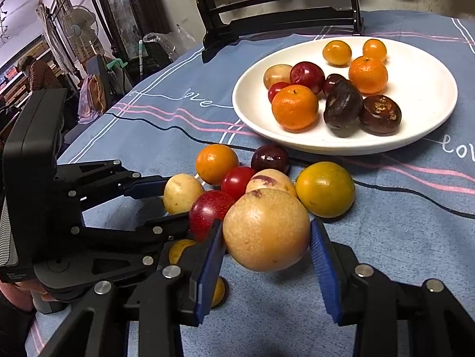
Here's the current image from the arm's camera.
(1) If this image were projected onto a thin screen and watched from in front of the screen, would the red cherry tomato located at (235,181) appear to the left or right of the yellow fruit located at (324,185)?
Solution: left
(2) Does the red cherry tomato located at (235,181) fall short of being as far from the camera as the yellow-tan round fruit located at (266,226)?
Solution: no
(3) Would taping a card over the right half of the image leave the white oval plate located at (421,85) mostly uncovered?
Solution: no
